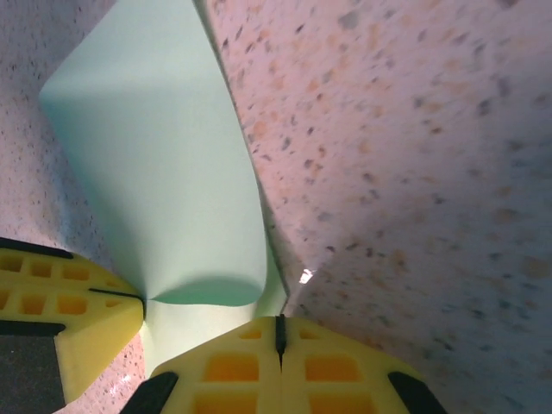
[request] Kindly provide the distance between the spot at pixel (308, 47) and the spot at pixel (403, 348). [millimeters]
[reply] 73 millimetres.
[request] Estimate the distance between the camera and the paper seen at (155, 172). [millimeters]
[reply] 121 millimetres.
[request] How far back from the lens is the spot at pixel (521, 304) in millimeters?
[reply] 62 millimetres.
